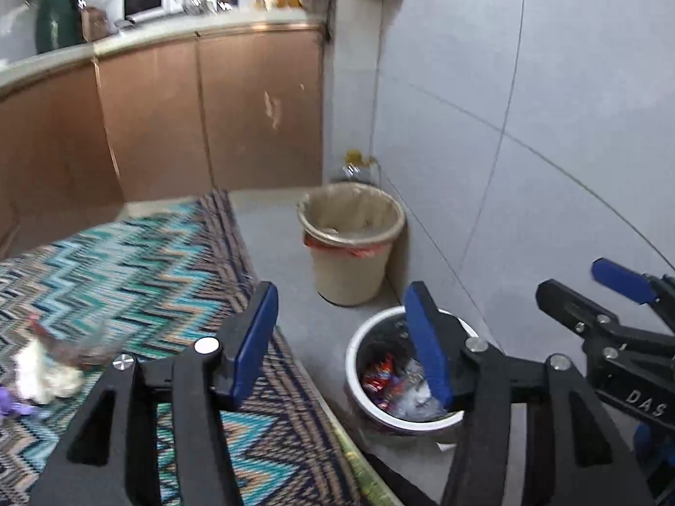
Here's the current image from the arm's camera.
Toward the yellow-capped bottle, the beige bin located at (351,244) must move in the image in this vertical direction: up.
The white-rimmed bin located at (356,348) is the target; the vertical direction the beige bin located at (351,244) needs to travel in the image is down.
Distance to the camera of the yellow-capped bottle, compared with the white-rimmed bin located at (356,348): farther.
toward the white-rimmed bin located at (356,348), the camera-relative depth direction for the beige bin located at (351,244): closer
